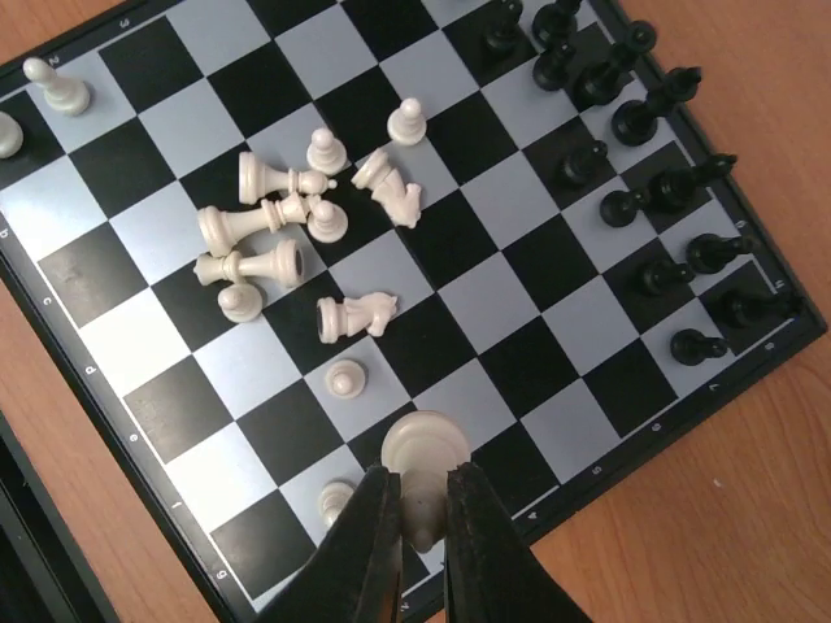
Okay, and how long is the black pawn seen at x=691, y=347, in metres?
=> 0.023m
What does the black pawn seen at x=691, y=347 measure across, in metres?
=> 0.014m
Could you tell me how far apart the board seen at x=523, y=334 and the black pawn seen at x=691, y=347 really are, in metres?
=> 0.069m
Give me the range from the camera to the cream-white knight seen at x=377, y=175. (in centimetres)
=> 19.6cm
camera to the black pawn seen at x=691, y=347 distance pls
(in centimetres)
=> 20.9cm
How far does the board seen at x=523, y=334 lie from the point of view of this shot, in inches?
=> 8.4in
